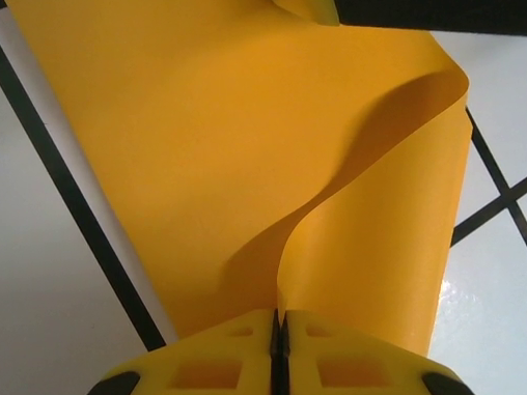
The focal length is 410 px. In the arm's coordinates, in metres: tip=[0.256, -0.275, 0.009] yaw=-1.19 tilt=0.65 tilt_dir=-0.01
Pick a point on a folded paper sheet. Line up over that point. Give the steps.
Folded paper sheet: at (185, 134)
Going straight down, the gripper lands at: (278, 325)
Error right in the picture ≈ -0.022 m
Error up in the picture ≈ 0.044 m
Picture right, in the arm's axes = (cos(yaw), sin(yaw)) = (cos(-1.19), sin(-1.19)) = (0.372, -0.928)
Picture up, in the arm's axes = (-sin(yaw), cos(yaw)) = (0.928, 0.372)
Move = error right × picture right + error up × picture up = -0.022 × (0.372, -0.928) + 0.044 × (0.928, 0.372) = (0.033, 0.037) m
Target = tip + move = (0.256, -0.275) + (0.033, 0.037) = (0.289, -0.238) m
Distance to move = √(0.033² + 0.037²) = 0.050 m
Lined up already (within 0.02 m)? 0.050 ≥ 0.02, so no
